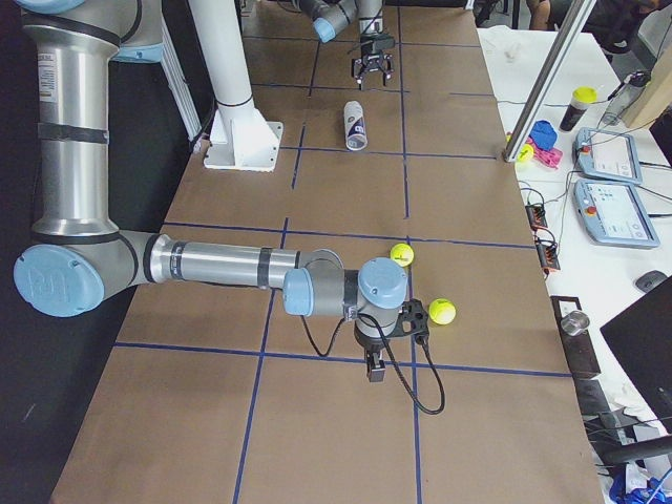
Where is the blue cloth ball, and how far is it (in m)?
(543, 133), 1.662 m
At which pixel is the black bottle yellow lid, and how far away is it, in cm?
(583, 97), 155.9 cm
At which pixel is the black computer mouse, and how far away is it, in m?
(646, 280), 1.255 m
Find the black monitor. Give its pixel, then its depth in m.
(638, 340), 0.896 m
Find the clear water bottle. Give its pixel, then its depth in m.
(629, 92), 1.651 m
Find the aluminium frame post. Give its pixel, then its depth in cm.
(545, 85), 117.9 cm
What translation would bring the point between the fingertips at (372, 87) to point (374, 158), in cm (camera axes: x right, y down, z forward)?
1.7, 22.6, 9.3
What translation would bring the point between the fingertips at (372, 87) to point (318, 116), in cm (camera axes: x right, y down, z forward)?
-19.8, 2.3, 22.8
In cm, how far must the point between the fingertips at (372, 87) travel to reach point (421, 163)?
32.3
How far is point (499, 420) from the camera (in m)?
0.927
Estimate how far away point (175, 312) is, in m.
1.089
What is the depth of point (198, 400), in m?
0.955
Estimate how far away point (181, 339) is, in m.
1.046
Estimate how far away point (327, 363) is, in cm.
100.4
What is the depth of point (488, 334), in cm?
105.4
